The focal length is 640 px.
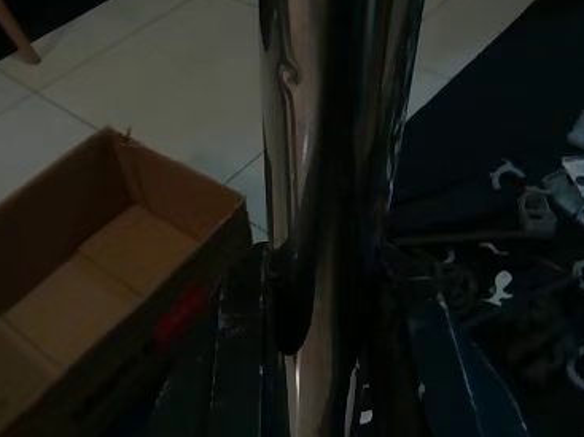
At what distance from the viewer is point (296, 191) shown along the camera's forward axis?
82mm

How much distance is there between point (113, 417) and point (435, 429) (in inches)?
32.97

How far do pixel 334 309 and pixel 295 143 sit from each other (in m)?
0.03

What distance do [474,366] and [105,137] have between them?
95.9 cm

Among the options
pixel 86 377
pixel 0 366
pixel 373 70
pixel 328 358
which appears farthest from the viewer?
pixel 0 366

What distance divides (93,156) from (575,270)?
0.74 meters

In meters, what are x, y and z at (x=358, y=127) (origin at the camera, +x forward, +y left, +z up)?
(0.075, -0.008, 0.010)

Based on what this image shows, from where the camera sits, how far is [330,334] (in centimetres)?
9.5

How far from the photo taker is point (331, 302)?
9.2cm

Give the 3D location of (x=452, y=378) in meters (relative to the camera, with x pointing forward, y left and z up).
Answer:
(0.074, -0.018, -0.018)

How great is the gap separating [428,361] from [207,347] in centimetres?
2.6

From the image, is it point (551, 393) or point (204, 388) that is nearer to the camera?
point (204, 388)

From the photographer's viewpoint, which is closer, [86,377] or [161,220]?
[86,377]

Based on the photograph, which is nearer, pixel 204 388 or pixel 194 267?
pixel 204 388

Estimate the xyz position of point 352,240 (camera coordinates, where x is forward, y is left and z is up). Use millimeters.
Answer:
(86, -8, -3)

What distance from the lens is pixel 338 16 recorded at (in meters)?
0.07

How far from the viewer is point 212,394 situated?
0.07m

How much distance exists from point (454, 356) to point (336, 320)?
21 mm

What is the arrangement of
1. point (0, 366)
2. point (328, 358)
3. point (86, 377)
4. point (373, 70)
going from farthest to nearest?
1. point (0, 366)
2. point (86, 377)
3. point (328, 358)
4. point (373, 70)

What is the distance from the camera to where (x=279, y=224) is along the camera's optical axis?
8.7cm

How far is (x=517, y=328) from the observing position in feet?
2.88

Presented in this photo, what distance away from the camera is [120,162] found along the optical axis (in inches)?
40.17

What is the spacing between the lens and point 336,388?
10.2 cm
